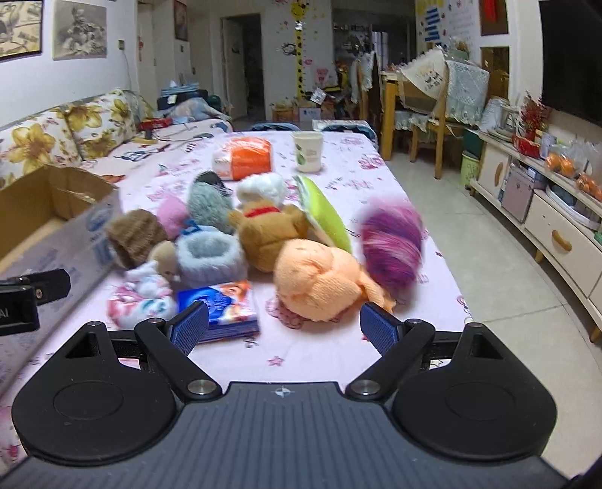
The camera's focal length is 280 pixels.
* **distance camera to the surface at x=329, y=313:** 25 cm
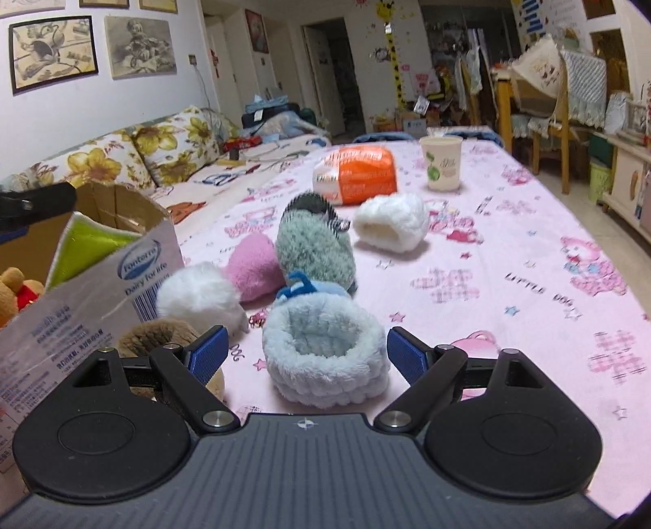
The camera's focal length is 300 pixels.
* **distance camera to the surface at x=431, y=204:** 28 cm
